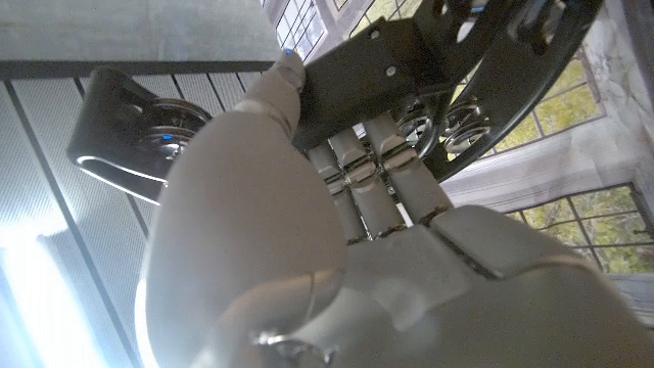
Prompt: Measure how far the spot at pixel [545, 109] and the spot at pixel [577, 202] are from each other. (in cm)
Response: Looks like 17.7 cm.

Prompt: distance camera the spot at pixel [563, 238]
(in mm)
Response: The camera is 449 mm from the spot at pixel [563, 238].

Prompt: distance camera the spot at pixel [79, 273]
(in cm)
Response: The depth is 87.4 cm.

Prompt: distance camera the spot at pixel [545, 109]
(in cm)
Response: 38.0 cm or so.

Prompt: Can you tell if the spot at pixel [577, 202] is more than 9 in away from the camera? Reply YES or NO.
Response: YES

